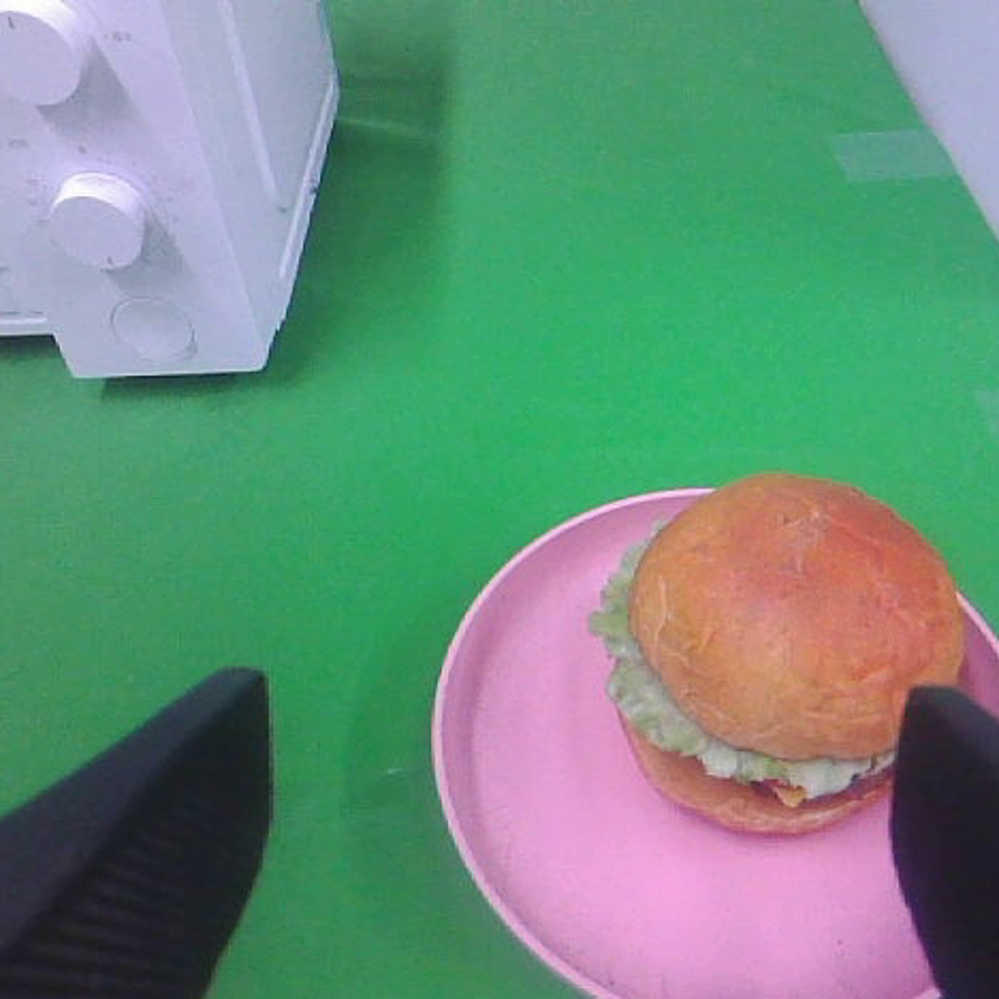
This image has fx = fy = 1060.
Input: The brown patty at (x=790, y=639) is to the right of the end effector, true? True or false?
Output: true
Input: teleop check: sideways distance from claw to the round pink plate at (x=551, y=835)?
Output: 1.1 cm left
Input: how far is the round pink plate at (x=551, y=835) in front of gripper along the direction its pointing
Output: 19.8 cm
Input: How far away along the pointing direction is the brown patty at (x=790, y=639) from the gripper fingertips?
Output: 17.2 cm
